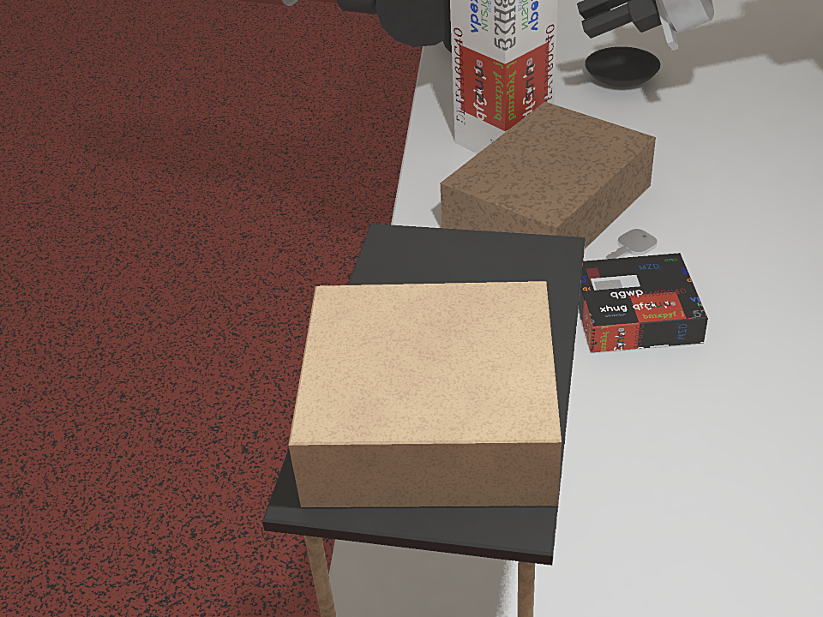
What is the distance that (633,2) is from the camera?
88.3 cm

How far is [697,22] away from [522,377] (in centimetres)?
56.6

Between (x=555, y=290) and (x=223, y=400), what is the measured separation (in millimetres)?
1158

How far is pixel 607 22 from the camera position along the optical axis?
2.943 ft

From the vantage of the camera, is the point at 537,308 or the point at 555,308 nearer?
the point at 537,308

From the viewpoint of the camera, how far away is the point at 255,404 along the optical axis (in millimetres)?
1593

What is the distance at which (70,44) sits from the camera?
8.462 ft

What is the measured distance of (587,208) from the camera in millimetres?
822

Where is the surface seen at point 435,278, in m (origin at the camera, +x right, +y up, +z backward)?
(0.012, 0.015, -0.526)

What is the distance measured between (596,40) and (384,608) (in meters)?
0.73

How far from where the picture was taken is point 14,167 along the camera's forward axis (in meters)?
2.16

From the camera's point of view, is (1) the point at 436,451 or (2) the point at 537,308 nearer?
(1) the point at 436,451

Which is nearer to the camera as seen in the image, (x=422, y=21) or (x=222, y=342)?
(x=422, y=21)

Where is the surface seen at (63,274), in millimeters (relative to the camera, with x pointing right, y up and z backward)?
(-627, 61, -1868)

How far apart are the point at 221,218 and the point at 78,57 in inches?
32.94

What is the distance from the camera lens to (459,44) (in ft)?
2.98

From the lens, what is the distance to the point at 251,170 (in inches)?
82.51
